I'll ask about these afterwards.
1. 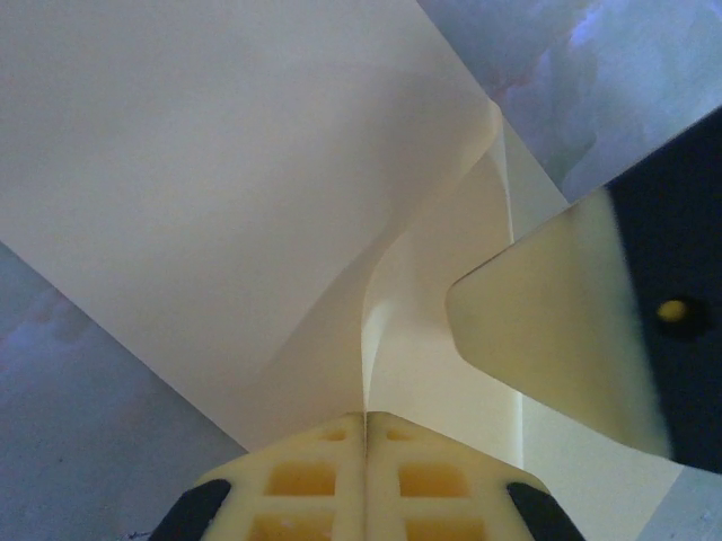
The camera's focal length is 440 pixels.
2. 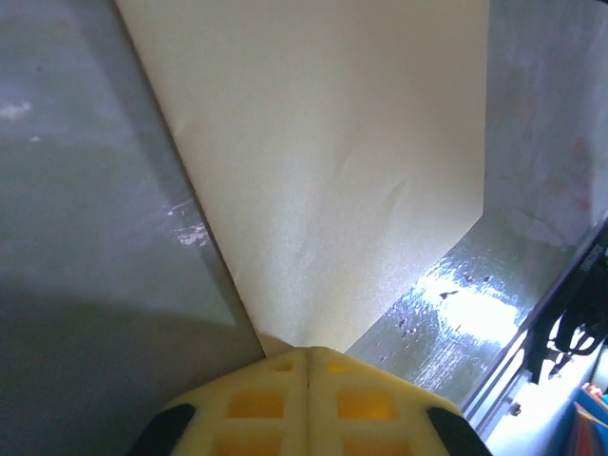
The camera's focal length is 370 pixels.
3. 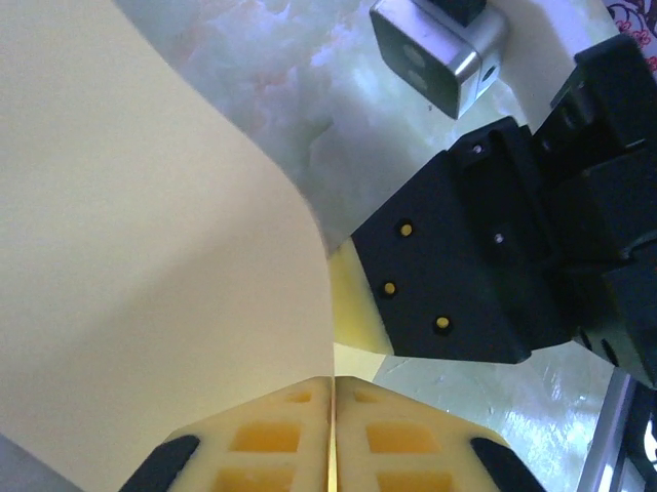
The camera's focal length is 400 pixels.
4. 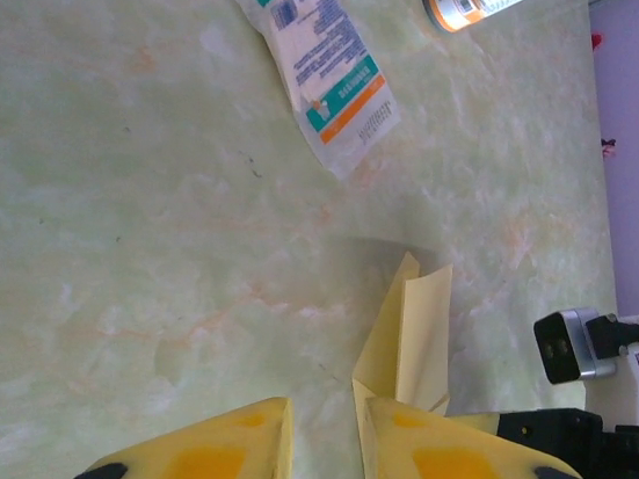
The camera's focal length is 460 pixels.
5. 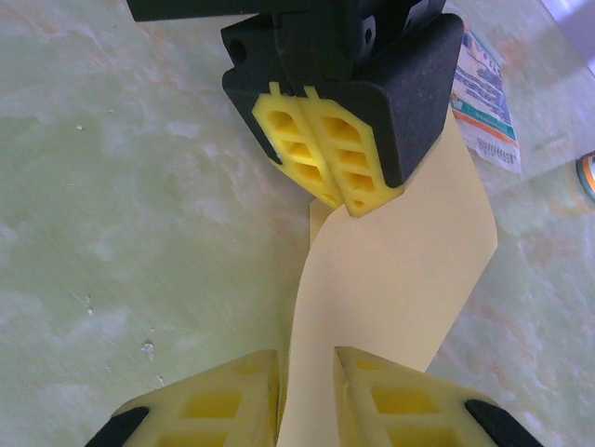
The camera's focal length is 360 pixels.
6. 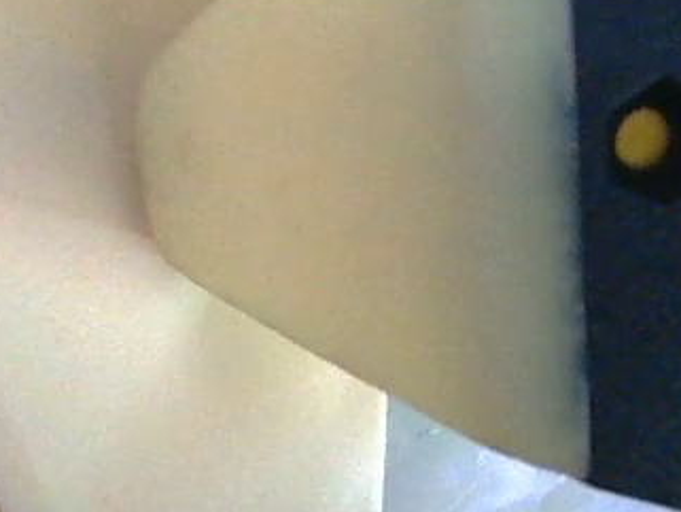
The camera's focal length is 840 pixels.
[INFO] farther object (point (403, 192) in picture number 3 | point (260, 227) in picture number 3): point (260, 227) in picture number 3
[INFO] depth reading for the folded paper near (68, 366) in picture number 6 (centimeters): 6.7
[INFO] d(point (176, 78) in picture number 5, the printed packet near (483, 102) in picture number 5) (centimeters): 23.8
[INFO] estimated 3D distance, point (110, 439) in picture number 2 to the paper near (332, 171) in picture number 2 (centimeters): 6.5
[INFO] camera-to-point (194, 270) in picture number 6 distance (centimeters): 6.5
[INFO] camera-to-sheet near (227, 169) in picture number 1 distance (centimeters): 8.8
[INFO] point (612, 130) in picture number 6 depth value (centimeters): 4.0
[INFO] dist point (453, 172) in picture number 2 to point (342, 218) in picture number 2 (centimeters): 5.0
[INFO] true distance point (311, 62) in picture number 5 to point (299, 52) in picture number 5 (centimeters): 0.3
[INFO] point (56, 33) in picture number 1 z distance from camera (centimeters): 7.8
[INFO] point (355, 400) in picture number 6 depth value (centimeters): 8.4
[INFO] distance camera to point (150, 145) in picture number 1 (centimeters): 8.3
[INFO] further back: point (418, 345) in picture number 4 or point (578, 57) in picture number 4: point (578, 57) in picture number 4
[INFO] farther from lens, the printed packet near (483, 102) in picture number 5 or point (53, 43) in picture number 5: printed packet near (483, 102) in picture number 5
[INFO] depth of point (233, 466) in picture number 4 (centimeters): 6.8
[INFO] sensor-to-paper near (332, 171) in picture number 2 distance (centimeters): 8.1
